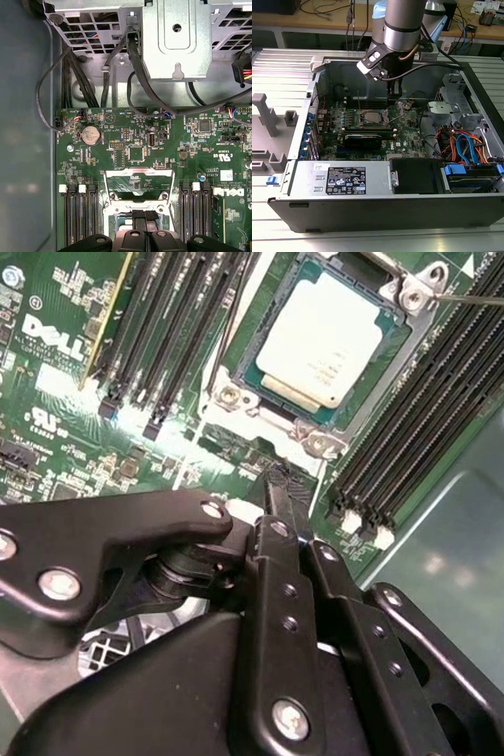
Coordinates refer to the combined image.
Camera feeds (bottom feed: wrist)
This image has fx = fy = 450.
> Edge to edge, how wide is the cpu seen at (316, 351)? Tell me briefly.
Probably around 1.7 inches.
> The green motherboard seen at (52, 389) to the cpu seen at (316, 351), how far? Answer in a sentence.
It's about 4.6 inches.
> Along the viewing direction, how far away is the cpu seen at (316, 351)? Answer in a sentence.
Its depth is about 7.4 inches.
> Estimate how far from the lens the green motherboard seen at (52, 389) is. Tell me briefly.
Roughly 7.9 inches from the viewpoint.
